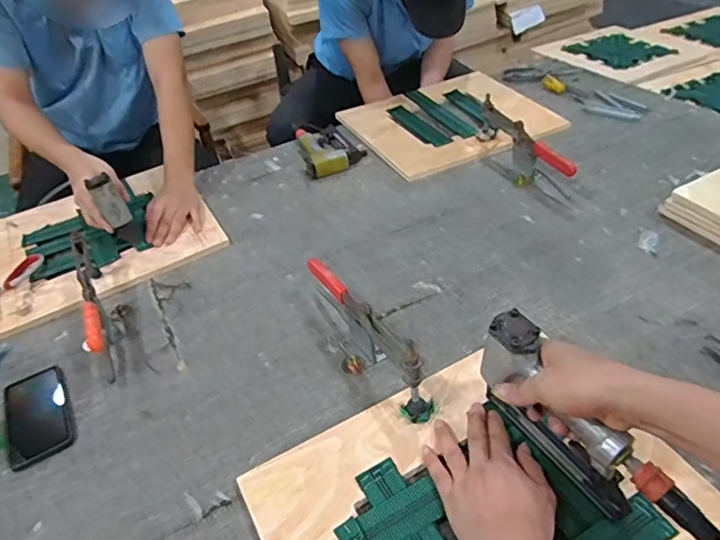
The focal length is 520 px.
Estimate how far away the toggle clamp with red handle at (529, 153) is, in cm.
105.8
